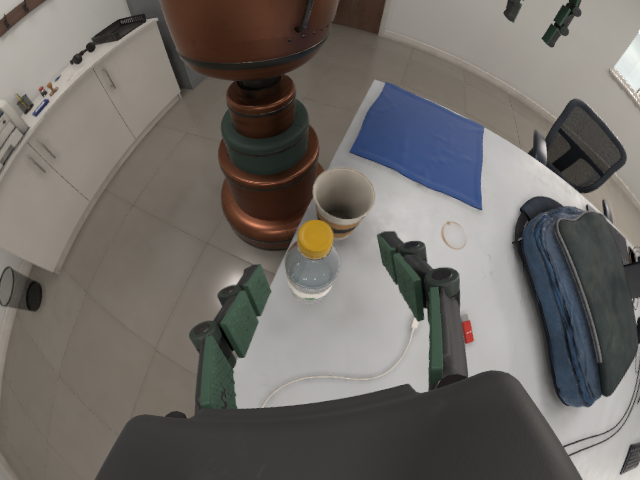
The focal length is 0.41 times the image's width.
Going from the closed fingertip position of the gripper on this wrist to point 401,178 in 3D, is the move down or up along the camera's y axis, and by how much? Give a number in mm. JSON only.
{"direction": "up", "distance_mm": 152}

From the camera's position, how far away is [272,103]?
2.049 feet

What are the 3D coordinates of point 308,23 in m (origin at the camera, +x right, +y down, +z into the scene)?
(-0.021, -0.404, 0.366)

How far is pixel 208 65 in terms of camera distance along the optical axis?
40.3cm

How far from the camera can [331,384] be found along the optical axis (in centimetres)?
36.3

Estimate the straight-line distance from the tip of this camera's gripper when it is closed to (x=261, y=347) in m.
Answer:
0.273

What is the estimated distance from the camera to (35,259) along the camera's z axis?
838 mm

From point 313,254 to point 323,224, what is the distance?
27 millimetres

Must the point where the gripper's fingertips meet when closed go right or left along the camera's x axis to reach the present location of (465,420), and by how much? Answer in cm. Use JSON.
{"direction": "right", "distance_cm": 2.2}

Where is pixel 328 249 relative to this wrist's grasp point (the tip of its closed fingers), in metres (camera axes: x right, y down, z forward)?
(0.006, -0.015, 0.056)

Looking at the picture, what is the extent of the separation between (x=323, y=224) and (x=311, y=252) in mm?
27

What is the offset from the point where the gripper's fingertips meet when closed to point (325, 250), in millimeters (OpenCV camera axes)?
(3, -14, 50)

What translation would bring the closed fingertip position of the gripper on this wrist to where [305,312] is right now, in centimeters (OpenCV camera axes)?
(-2.5, 9.3, 23.6)

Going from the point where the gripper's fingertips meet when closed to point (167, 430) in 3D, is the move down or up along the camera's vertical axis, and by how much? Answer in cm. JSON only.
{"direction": "down", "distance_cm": 1.9}

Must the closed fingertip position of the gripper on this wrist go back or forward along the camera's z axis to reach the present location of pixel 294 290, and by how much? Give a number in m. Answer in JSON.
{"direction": "forward", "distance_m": 0.158}

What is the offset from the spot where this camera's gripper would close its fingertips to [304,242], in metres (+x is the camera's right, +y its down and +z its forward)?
(-0.014, -0.021, 0.049)

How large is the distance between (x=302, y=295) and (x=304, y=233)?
13.1 centimetres

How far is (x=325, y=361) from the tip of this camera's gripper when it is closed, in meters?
0.268

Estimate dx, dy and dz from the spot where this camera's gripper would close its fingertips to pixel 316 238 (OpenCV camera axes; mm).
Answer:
(-4, -24, 51)

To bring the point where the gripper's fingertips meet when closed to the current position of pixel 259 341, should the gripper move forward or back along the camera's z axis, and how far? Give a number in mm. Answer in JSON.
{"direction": "forward", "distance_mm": 213}
